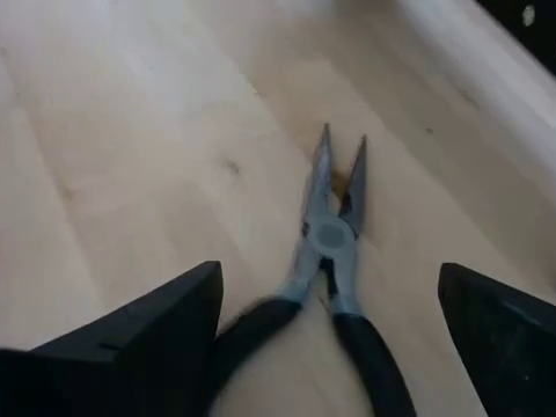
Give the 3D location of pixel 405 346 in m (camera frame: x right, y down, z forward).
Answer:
(0.041, 0.044, 0.117)

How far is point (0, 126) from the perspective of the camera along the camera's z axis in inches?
5.54

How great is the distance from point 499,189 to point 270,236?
0.10 meters

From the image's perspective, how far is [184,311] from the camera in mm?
79

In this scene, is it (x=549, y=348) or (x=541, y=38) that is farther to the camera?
(x=541, y=38)

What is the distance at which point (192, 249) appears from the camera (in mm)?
125

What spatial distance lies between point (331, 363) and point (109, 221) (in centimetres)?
8.5

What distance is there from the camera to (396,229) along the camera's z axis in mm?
140

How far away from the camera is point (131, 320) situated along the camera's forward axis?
69 millimetres

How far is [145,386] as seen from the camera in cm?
6.5

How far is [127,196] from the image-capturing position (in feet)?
0.43

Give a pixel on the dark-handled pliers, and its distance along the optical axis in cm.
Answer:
[328, 250], 12.1 cm

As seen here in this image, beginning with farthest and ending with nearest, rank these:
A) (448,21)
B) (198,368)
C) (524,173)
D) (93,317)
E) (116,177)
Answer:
(448,21), (524,173), (116,177), (93,317), (198,368)

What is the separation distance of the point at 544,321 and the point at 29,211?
5.68 inches

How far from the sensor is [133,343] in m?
0.06

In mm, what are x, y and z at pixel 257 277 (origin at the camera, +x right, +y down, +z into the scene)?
(-7, 23, 123)

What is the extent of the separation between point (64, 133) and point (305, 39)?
0.12m

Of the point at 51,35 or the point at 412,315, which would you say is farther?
the point at 51,35
